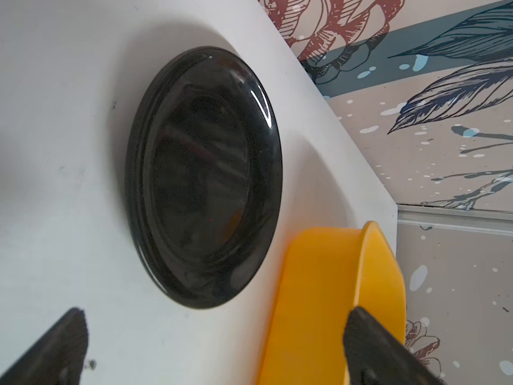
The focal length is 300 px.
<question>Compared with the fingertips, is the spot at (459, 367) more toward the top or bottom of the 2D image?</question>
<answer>The spot at (459, 367) is nearer the bottom of the 2D image than the fingertips.</answer>
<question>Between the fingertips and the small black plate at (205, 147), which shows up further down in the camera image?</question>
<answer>In the camera image, the fingertips appear further down.</answer>
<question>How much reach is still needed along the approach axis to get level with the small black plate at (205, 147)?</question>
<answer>117 millimeters from the fingertips.</answer>
